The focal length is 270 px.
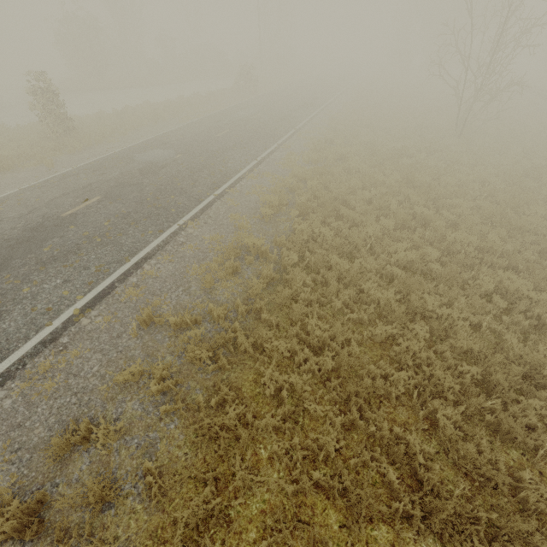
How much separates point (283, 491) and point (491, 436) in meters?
3.74

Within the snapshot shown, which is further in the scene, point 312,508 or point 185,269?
point 185,269

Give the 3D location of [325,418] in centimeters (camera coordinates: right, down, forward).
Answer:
(93, 262, 494)

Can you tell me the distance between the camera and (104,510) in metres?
3.81

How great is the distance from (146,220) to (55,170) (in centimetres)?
749

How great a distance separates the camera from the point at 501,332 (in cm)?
634

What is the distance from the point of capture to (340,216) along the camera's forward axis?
10.4 meters

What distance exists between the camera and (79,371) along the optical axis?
5301 millimetres

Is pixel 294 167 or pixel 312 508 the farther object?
pixel 294 167

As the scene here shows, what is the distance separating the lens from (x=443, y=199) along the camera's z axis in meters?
11.0

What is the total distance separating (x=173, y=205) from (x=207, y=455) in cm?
809

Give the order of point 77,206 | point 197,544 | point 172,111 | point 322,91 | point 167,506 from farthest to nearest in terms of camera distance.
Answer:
point 322,91 > point 172,111 > point 77,206 > point 167,506 > point 197,544

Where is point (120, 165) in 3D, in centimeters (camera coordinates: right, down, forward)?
(-704, -496, 1255)

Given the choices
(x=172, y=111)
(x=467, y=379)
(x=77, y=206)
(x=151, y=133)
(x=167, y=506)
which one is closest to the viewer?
(x=167, y=506)

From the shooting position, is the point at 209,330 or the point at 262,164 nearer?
the point at 209,330

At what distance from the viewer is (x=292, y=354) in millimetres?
5906

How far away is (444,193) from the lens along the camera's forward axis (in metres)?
11.6

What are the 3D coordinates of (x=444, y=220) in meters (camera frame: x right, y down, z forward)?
(6.25, -1.95, 9.98)

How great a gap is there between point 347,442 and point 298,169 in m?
10.9

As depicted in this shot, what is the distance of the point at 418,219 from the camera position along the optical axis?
9.92 metres

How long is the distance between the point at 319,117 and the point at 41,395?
919 inches

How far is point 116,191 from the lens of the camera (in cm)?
1052
